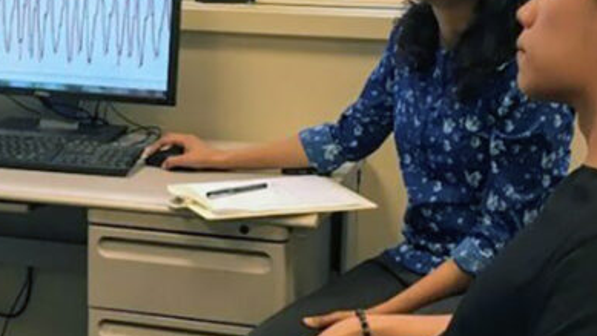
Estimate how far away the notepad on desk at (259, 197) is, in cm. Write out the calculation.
Opposite edges: (173, 204), (354, 191)
Physical span ≈ 32.2 cm
Span in the image = sqrt((354 - 173)^2 + (204 - 191)^2) = 181 px
Focal length ≈ 1310 px
Depth = focal length * physical span / span in the image = 1310 * 32.2 / 181 = 233.0 cm
